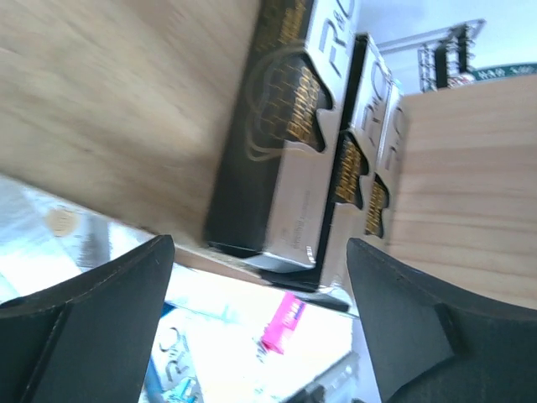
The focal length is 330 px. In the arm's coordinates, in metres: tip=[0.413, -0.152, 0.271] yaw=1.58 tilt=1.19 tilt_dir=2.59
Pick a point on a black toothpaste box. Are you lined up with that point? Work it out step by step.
Black toothpaste box: at (265, 214)
Spot straight below the gripper: (256, 244)
Offset right in the image: about 0.003 m
Offset up in the image: about 0.013 m
Image right, in the arm's axes = (cos(yaw), sin(yaw)) = (cos(1.58), sin(1.58)) = (-0.009, 1.000)
Image up, in the arm's axes = (-sin(yaw), cos(yaw)) = (-1.000, -0.009)
Move = offset right * image right + offset up * image up = 0.003 * (-0.009, 1.000) + 0.013 * (-1.000, -0.009) = (-0.013, 0.003) m
Goal = tip + move = (0.413, -0.152) + (-0.013, 0.003) = (0.400, -0.149) m
Distance to move = sqrt((-0.013)^2 + 0.003^2) = 0.013 m
Lined up (within 0.02 m)? 0.013 < 0.02, so yes
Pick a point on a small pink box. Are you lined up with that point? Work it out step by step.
Small pink box: at (277, 335)
Spot straight below the gripper: (256, 244)
Offset right in the image: about 0.337 m
Offset up in the image: about -0.188 m
Image right, in the arm's axes = (cos(yaw), sin(yaw)) = (cos(1.58), sin(1.58)) = (-0.009, 1.000)
Image up, in the arm's axes = (-sin(yaw), cos(yaw)) = (-1.000, -0.009)
Move = offset right * image right + offset up * image up = 0.337 * (-0.009, 1.000) + (-0.188) * (-1.000, -0.009) = (0.185, 0.339) m
Goal = tip + move = (0.413, -0.152) + (0.185, 0.339) = (0.598, 0.187) m
Distance to move = sqrt(0.185^2 + 0.339^2) = 0.386 m
Lined up (within 0.02 m)? 0.386 >= 0.02, so no
